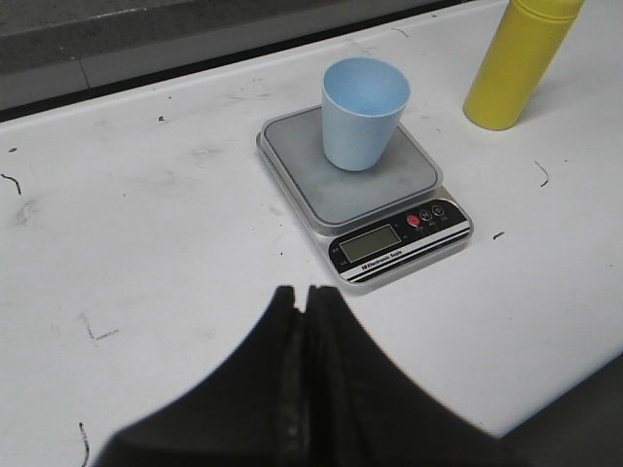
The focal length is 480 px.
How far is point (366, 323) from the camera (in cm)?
40.3
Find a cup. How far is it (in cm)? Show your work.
Pixel: (366, 91)
Opposite edges: (365, 57), (365, 168)
Apparent span = 168 − 57 = 111 px
Physical span ≈ 9.8 cm
Distance from the camera = focal length × physical span ÷ apparent span = 480 × 9.8 ÷ 111 = 42.4 cm
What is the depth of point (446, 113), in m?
0.573
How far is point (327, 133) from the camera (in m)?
0.430
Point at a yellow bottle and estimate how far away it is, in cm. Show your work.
Pixel: (532, 28)
Opposite edges: (493, 41), (544, 70)
Apparent span = √((544 − 493)² + (70 − 41)²) = 59 px
Physical span ≈ 6.1 cm
Distance from the camera = focal length × physical span ÷ apparent span = 480 × 6.1 ÷ 59 = 49.6 cm
